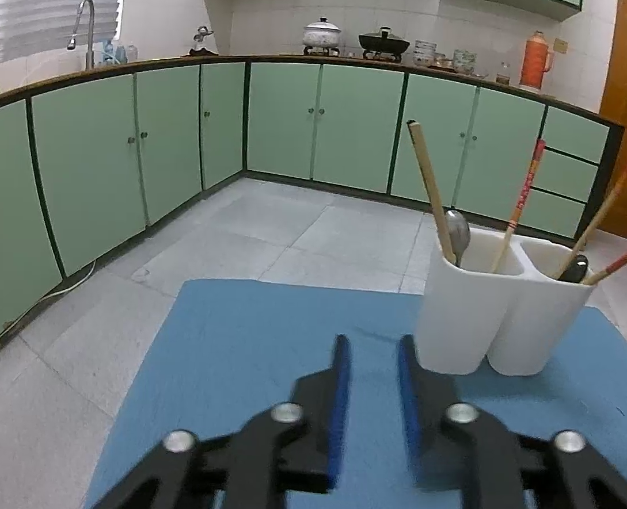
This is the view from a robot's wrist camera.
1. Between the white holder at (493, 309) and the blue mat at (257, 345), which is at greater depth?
the blue mat
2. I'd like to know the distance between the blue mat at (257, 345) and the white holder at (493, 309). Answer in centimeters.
about 22.2 centimeters
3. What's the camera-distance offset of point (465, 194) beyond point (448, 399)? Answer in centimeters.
about 170.5 centimeters
